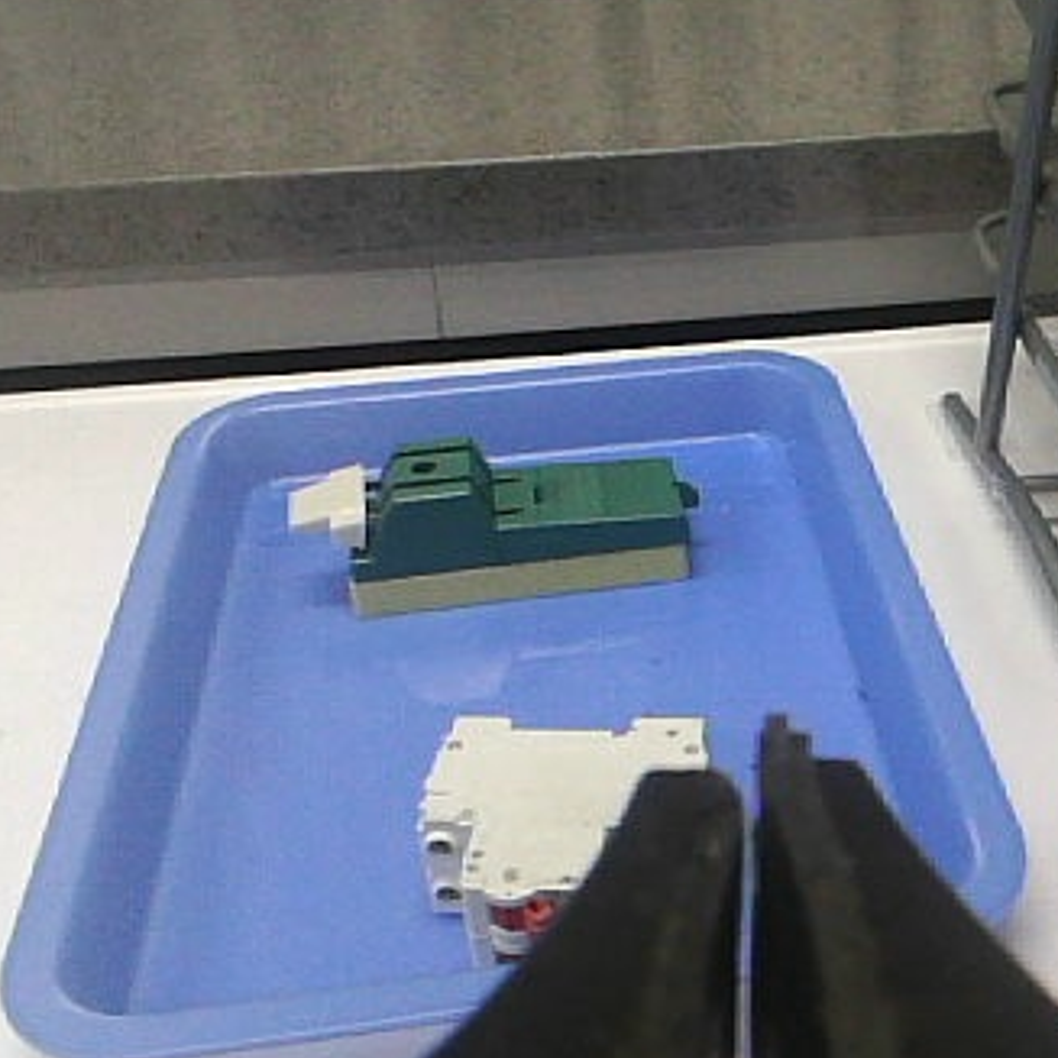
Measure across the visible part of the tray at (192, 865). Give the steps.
Actual size ≈ 25.8 cm
Opposite edges: (74, 747), (936, 624)
Size in the image = sqrt((936 - 74)^2 + (747 - 624)^2) = 871 px
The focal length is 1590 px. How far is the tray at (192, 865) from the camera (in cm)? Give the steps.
Depth = focal length * actual size / size in the image = 1590 * 25.8 / 871 = 47.1 cm
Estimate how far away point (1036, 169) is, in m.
0.539
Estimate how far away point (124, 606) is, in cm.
52.5
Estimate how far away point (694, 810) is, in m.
0.102
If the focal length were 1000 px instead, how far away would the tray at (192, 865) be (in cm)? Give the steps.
Depth = focal length * actual size / size in the image = 1000 * 25.8 / 871 = 29.6 cm
